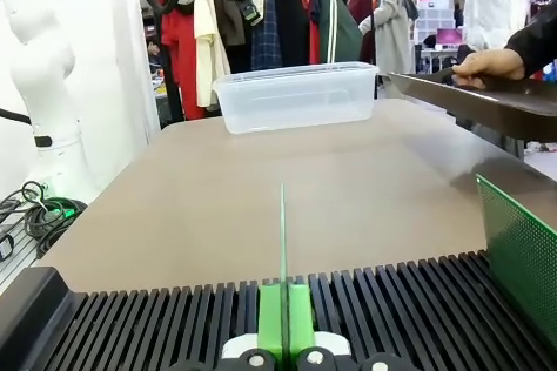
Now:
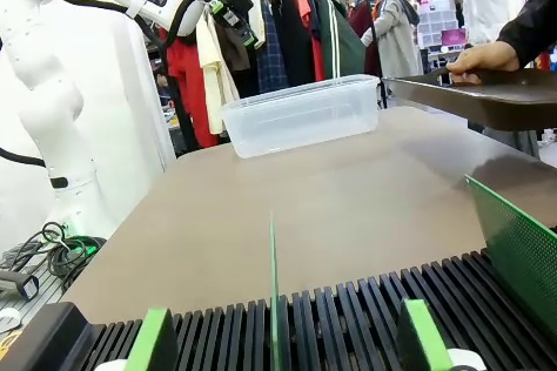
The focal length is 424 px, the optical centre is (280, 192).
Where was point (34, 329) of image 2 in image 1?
[15, 292]
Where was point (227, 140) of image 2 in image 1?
[216, 114]
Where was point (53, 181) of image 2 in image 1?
[37, 139]
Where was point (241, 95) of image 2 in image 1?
[232, 70]
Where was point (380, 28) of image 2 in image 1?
[378, 19]
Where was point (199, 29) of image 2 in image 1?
[197, 0]
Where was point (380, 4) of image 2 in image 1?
out of view
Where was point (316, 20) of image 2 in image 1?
[316, 3]
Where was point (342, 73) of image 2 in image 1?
[337, 58]
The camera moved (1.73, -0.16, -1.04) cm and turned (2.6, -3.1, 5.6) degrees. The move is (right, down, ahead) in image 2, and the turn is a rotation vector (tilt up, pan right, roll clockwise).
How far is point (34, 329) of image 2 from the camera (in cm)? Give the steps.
In image 1: (15, 292)
Lens distortion: too large to triangulate
Depth ≈ 25.6 cm
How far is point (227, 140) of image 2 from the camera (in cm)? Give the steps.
In image 1: (216, 114)
Lens distortion: small
With the camera's turn undone = (216, 114) rotated by (-2.6, 3.1, -5.6) degrees = (233, 140)
Disparity in x = 233 - 227 = 6 px, too small to triangulate
Depth ≈ 214.4 cm
